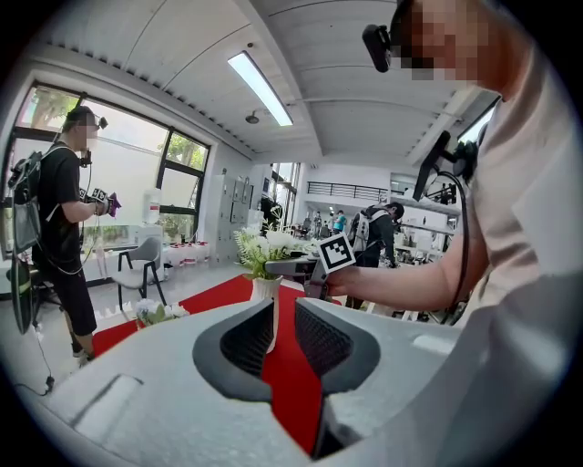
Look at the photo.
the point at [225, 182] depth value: 2.46 m.
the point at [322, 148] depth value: 2.73 m.
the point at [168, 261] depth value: 1.82 m.
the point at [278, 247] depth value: 0.30 m.
